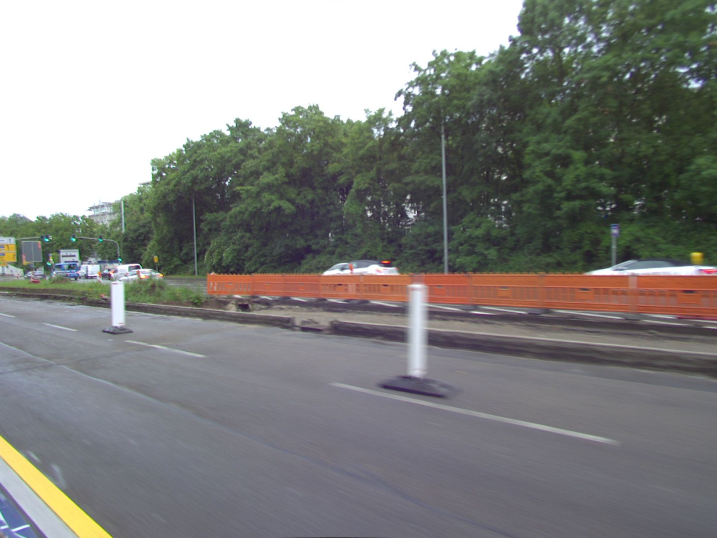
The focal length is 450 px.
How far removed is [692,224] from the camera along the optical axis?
76.2ft

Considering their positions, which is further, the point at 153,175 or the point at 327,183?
the point at 153,175

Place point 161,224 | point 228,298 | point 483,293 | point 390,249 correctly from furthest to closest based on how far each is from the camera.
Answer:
point 161,224 → point 390,249 → point 228,298 → point 483,293

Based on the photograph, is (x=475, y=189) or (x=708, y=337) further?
(x=475, y=189)

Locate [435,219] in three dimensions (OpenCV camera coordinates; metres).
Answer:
(6.08, -3.80, 35.83)

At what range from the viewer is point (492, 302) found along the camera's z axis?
1367 centimetres

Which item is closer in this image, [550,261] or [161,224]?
[550,261]

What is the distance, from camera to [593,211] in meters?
23.9

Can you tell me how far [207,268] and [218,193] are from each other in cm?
934

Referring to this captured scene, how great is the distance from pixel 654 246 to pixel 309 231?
26.9 m

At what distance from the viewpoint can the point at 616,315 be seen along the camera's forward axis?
11.9 m

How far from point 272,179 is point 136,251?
4179 centimetres

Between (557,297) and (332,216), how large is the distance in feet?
94.0

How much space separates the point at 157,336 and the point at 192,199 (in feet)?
159

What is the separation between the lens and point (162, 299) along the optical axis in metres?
19.7

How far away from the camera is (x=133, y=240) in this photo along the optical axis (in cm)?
6766

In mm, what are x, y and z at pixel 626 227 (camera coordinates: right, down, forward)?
(13348, -2016, 22981)

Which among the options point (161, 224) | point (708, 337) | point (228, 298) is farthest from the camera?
point (161, 224)

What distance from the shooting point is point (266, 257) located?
144 feet

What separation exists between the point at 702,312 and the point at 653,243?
13464mm

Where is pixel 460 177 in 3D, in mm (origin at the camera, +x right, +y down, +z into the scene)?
(7528, -6625, 33723)

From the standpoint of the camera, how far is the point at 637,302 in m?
11.1

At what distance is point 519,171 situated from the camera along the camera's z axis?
31.0 metres
